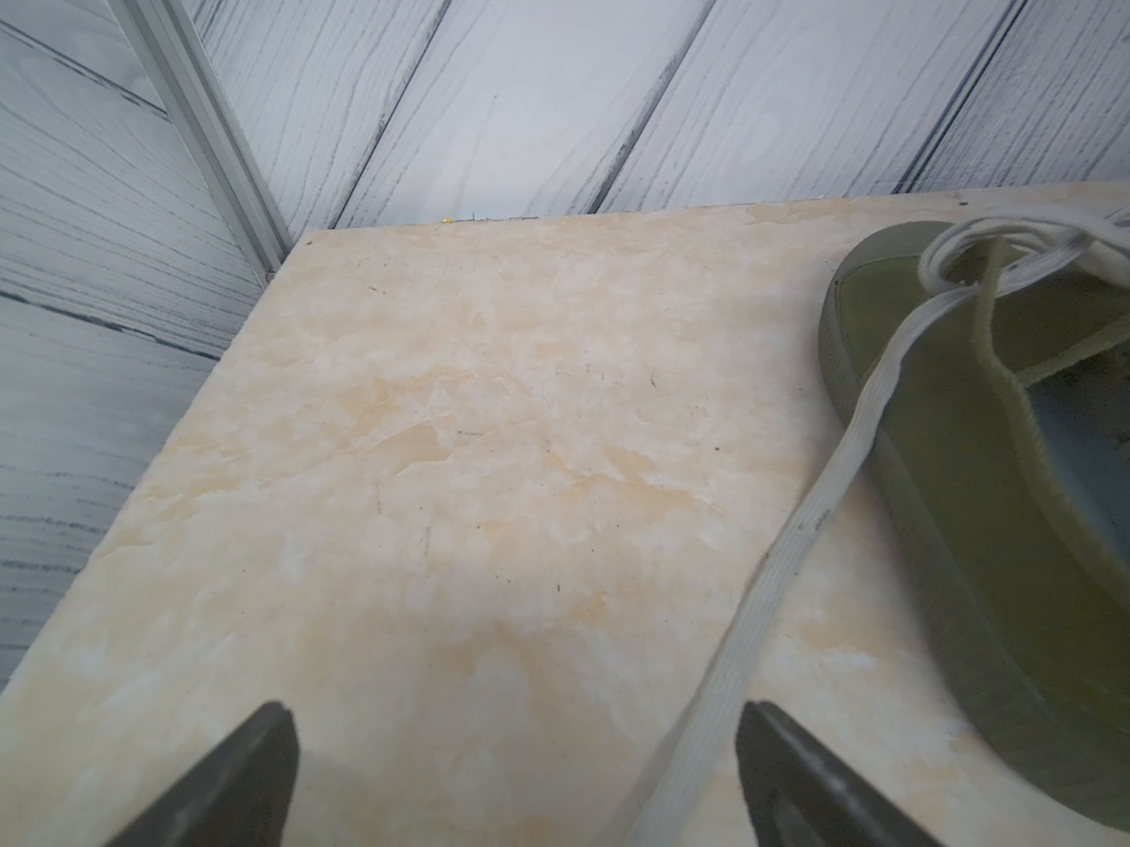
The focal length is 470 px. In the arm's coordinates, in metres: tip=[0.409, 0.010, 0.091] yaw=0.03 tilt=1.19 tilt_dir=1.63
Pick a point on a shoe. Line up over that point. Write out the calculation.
Shoe: pixel (1017, 449)
Where the gripper would land: (522, 781)
Gap right in the picture ≈ 0.159 m
Gap up in the picture ≈ 0.070 m
Picture right, in the arm's axes = (cos(yaw), sin(yaw)) = (cos(0.03), sin(0.03)) = (1.000, 0.030)
Picture up, in the arm's axes = (-sin(yaw), cos(yaw)) = (-0.030, 1.000)
Move = gap right × picture right + gap up × picture up = 0.159 × (1.000, 0.030) + 0.070 × (-0.030, 1.000) = (0.157, 0.075) m
Target = tip + move = (0.409, 0.010) + (0.157, 0.075) = (0.566, 0.085) m
Length of the move = √(0.157² + 0.075²) = 0.174 m
Lined up already (within 0.02 m)? 0.174 ≥ 0.02, so no
